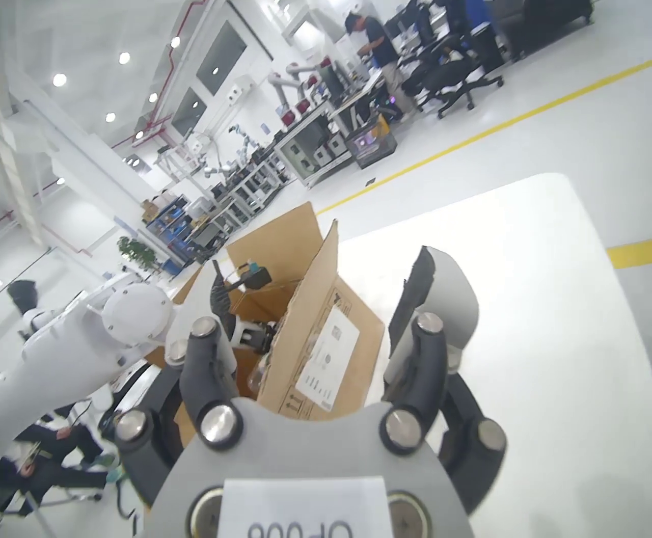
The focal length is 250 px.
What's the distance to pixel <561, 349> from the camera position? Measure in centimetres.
Somewhere near 26.2 cm.
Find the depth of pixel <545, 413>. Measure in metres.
Depth: 0.236 m.
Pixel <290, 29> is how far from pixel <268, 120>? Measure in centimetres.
Around 174.4 cm.
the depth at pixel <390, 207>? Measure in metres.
The depth is 2.038 m.
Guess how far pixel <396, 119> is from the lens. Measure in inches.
Approximately 135.9 in.
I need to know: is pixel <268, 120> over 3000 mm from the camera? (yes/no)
yes
